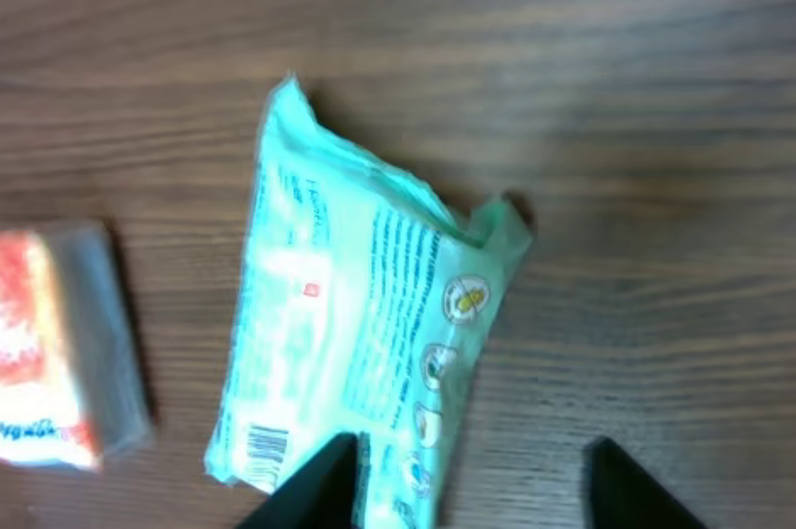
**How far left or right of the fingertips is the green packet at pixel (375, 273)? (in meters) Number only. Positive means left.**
0.025

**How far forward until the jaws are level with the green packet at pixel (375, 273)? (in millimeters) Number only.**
47

